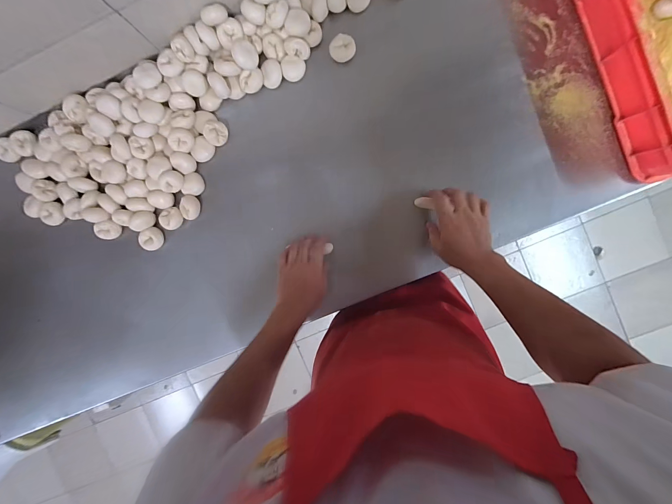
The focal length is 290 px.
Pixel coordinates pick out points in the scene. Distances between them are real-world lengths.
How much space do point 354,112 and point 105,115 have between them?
484 mm

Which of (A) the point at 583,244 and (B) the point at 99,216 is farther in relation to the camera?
(A) the point at 583,244

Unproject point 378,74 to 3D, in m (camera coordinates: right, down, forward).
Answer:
(0.084, -0.349, 0.577)

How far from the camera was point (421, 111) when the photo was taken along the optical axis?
0.58 metres

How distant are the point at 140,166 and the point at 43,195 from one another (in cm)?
23.5

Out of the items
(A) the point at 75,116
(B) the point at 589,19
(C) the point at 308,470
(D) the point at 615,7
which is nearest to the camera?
(C) the point at 308,470

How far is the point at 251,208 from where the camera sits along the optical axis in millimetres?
638

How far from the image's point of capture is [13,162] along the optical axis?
644 mm

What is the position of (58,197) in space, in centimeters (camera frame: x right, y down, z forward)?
(-58.7, -11.6, 62.0)

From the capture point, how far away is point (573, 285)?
1423 millimetres

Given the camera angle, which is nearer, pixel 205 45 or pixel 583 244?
pixel 205 45

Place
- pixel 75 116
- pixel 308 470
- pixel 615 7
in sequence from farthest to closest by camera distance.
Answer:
1. pixel 75 116
2. pixel 615 7
3. pixel 308 470

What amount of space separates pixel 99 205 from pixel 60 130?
0.529 ft

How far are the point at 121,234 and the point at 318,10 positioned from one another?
607 millimetres

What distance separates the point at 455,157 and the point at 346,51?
295mm

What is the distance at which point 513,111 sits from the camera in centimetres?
55.6

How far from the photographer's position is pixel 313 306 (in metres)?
0.53

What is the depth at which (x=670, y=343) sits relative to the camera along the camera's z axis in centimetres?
140.4

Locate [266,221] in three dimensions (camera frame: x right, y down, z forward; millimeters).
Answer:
(-151, -68, 641)

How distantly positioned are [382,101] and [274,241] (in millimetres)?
366

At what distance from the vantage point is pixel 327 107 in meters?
0.59

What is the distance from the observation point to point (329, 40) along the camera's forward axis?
579 mm

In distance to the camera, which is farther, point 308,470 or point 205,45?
point 205,45
